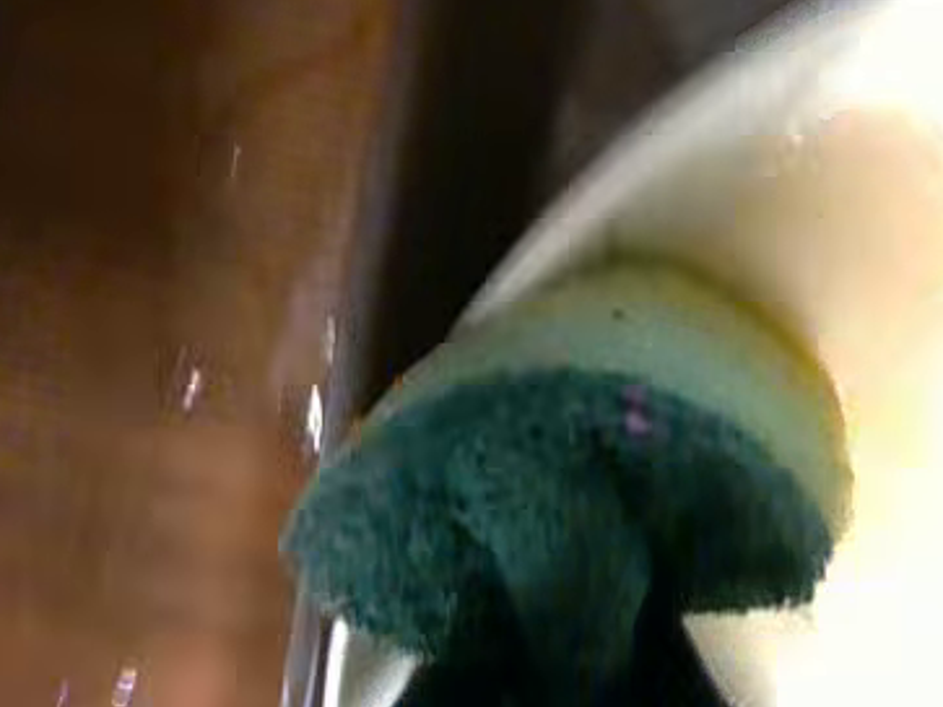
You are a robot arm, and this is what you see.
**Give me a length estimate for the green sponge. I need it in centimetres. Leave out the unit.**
6

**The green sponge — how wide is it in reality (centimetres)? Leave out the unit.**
3

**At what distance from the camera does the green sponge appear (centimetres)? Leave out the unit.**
7

